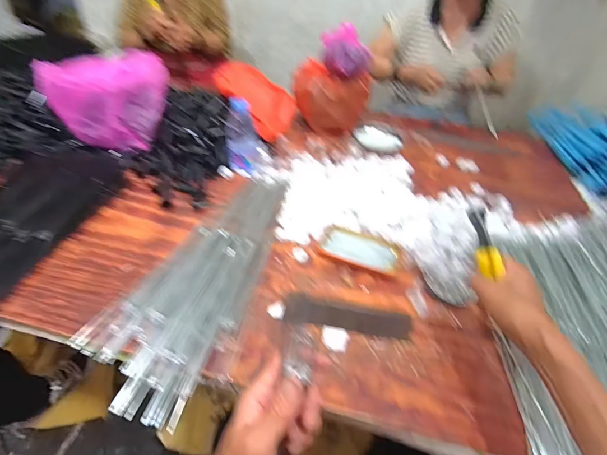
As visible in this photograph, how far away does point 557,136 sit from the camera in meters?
0.949

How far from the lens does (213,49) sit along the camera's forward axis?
133.4 centimetres

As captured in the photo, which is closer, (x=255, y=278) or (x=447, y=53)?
(x=255, y=278)

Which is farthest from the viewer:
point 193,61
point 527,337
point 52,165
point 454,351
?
point 193,61

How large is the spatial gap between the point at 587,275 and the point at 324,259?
416mm

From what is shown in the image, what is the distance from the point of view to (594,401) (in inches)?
11.49

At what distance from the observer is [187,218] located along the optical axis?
2.070ft

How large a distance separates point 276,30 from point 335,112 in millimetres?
1347

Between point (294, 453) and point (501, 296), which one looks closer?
point (294, 453)

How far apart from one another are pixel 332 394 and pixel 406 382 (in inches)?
4.09

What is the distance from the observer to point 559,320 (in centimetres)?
48.1

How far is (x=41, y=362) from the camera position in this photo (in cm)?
103.7

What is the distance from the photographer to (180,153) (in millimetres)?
749

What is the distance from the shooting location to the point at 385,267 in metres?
0.563

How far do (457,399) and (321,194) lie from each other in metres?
0.427

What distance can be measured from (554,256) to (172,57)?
4.642ft

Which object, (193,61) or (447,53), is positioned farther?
(193,61)

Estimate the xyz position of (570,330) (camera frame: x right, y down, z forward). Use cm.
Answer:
(39.0, 15.1, 46.7)

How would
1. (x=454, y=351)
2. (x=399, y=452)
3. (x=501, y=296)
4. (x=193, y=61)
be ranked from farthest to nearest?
(x=193, y=61) > (x=399, y=452) > (x=454, y=351) > (x=501, y=296)

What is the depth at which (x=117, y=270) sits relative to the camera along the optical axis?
0.545 metres

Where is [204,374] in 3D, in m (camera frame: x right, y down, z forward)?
(-0.128, 0.192, 0.418)

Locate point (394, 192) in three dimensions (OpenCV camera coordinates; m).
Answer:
(0.189, -0.072, 0.663)

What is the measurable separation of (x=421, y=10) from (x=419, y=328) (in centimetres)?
113.0
